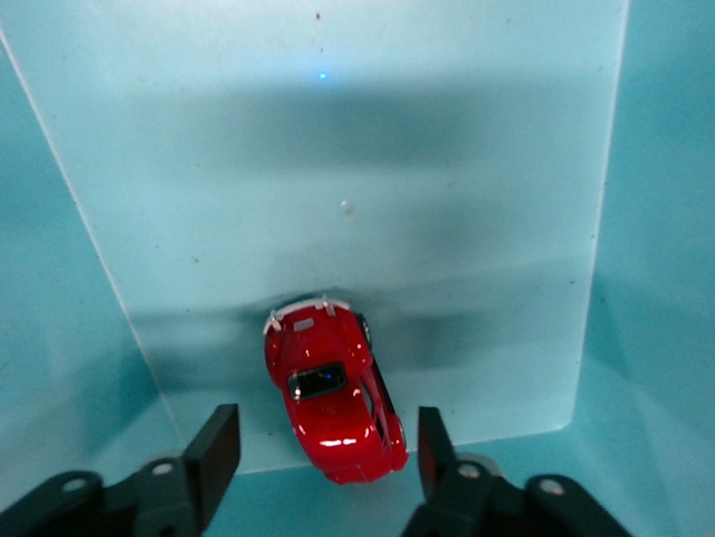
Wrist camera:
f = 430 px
(1) Teleop check — nudging the hand 3.1 centimeters forward, would it still be short of the car? Return a boolean.
Solution: false
(2) In the wrist image, what vertical offset does the car have from the end effector's pointing axis? No need to be exact. Reply in plain English.
Solution: Shift 2 centimeters up to line up.
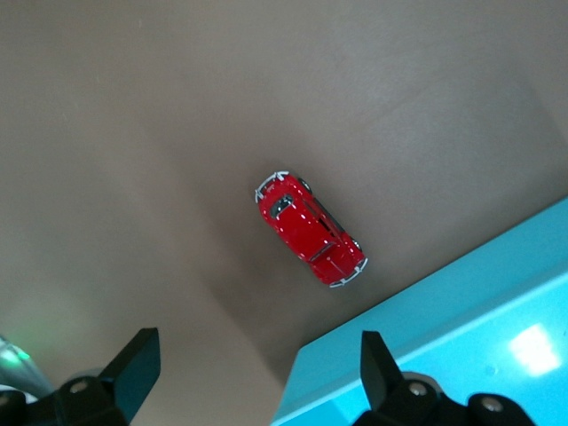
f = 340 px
(3) Teleop check — nudging the hand 5.6 centimeters forward, would it still be short of the car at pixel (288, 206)? Return a boolean.
Solution: true
(4) In the wrist image, what vertical offset does the car have from the end effector's pointing axis? No need to be exact. Reply in plain English.
Solution: Shift 5 centimeters up to line up.
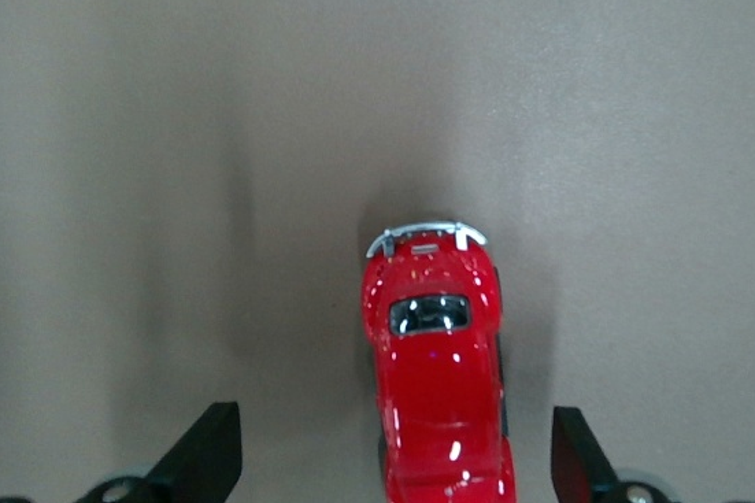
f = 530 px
(5) In the wrist image, what vertical offset does the car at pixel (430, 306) have from the end effector's pointing axis? No need to be exact. Reply in plain English.
Solution: Shift 4 centimeters up to line up.
